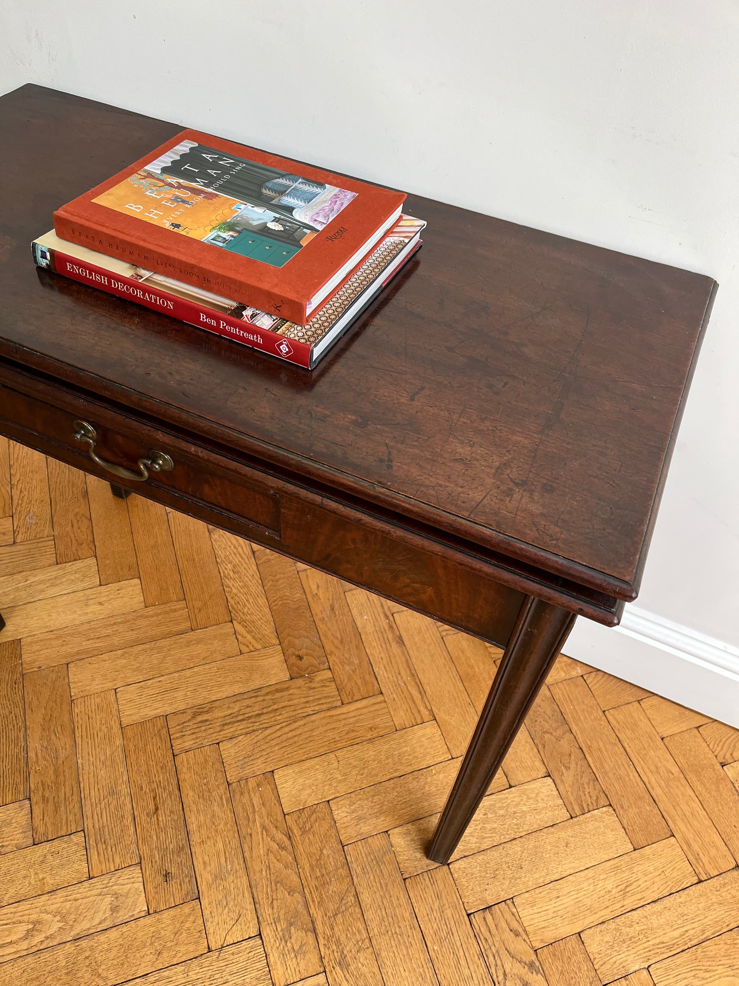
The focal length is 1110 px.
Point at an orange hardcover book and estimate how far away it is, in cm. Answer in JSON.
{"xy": [234, 222], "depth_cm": 111.4}
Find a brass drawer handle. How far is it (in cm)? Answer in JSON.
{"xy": [119, 470], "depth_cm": 114.1}
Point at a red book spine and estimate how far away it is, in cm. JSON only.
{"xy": [181, 310], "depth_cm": 108.2}
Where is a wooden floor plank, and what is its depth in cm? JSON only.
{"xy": [216, 849], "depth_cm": 145.5}
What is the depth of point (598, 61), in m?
1.136
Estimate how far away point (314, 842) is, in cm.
147.2
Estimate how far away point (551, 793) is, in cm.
154.9
